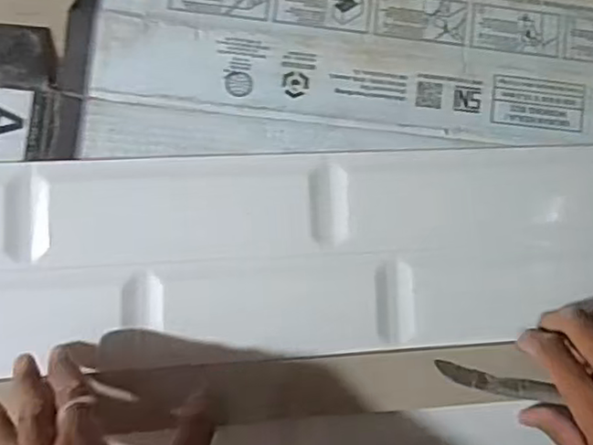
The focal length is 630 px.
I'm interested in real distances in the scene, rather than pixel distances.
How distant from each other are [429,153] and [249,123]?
0.140 meters

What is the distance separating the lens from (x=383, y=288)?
480mm

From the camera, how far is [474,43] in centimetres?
47.3

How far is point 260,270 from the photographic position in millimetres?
480

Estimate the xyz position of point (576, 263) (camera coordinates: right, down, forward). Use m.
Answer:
(0.218, 0.033, 0.475)

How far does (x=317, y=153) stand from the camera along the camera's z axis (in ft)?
1.571

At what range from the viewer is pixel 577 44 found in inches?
18.55

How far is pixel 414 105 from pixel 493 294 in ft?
0.517

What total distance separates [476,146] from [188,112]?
8.80 inches

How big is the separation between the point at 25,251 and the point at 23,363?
0.242 feet

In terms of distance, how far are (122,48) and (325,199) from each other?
0.189 metres

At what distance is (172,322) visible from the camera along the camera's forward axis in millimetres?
484

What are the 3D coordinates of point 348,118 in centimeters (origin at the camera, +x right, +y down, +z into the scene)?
(4.1, -8.1, 47.8)

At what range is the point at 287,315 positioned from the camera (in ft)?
1.571

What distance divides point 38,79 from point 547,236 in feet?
1.313

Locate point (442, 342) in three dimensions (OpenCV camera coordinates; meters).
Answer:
(0.111, 0.088, 0.479)

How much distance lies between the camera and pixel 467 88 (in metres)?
0.477

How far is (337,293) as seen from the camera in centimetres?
48.0
